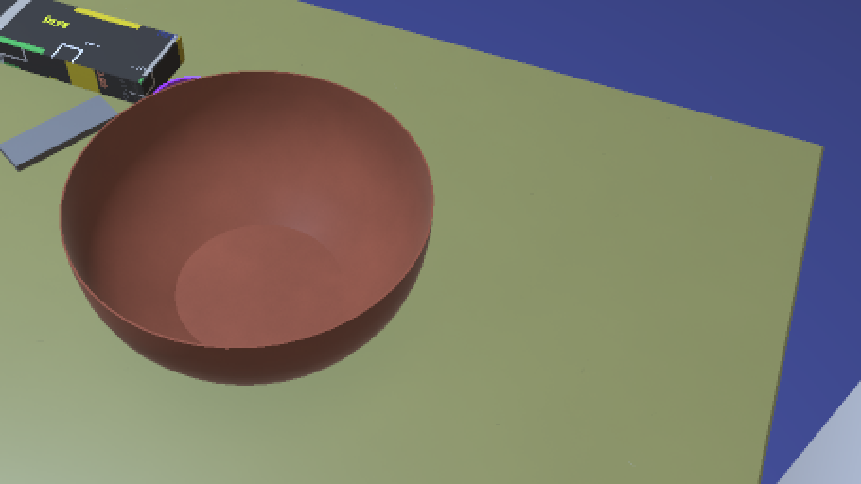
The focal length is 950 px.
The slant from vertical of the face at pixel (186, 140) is 21 degrees.
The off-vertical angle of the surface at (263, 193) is 52 degrees.
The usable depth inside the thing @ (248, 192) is 8.3 cm.
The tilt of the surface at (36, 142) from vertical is 89 degrees.
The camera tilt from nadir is 40 degrees.
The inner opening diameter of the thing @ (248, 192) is 19.2 cm.
